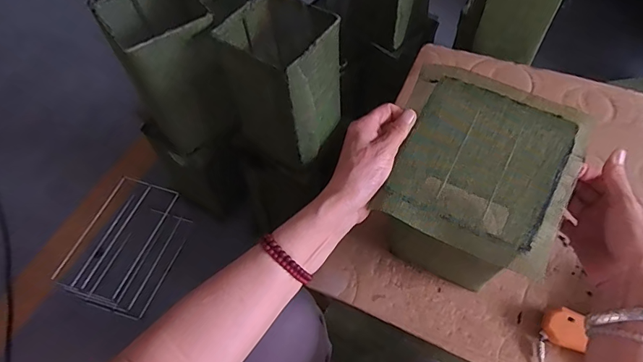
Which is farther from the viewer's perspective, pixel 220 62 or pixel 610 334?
pixel 220 62

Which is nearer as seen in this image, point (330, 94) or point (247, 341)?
point (247, 341)

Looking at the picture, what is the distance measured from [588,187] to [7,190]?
1.519 meters

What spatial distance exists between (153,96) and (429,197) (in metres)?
0.538

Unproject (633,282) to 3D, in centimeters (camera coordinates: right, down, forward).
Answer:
(25.8, 8.4, 32.5)

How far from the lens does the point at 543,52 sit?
1541 mm

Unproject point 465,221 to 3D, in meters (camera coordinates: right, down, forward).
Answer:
(0.130, 0.036, 0.368)

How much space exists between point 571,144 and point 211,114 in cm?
61.7

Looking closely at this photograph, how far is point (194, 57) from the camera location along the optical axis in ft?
2.278

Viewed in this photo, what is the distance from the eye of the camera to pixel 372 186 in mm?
386

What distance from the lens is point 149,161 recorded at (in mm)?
1136

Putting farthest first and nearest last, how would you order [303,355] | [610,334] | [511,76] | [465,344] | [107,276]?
[107,276] > [511,76] > [465,344] > [303,355] > [610,334]

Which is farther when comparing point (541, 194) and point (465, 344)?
point (465, 344)

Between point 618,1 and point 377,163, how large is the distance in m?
1.387

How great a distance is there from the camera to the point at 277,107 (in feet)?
2.573

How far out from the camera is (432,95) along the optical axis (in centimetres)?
42.1

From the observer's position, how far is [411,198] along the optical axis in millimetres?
383

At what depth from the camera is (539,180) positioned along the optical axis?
0.371 m

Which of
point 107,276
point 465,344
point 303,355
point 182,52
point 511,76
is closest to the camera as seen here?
point 303,355

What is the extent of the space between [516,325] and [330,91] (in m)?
0.468

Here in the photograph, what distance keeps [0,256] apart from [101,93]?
581mm

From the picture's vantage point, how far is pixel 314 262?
15.36 inches

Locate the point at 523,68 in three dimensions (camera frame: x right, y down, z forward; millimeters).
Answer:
(392, -217, 796)
